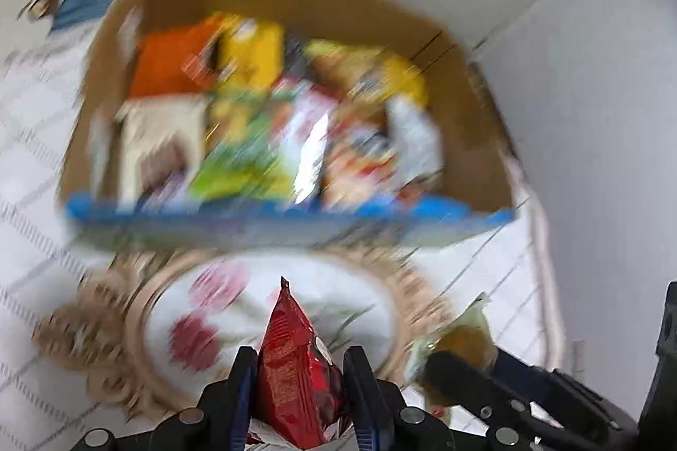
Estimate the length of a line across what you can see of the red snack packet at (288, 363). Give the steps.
Actual size ≈ 2.6 cm
Edges: (258, 361), (338, 368)
Size in pixels = sqrt((338 - 258)^2 + (368 - 361)^2) = 80 px
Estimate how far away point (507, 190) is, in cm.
23.2
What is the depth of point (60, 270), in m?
0.18
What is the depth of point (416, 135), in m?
0.28
